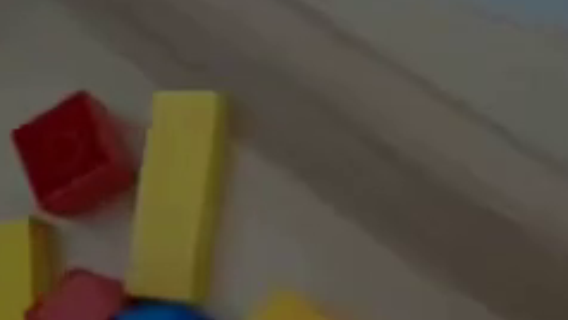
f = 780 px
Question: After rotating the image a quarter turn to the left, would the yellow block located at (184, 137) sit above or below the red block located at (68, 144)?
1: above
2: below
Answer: 1

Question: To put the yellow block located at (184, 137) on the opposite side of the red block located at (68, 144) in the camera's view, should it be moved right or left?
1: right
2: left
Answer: 2

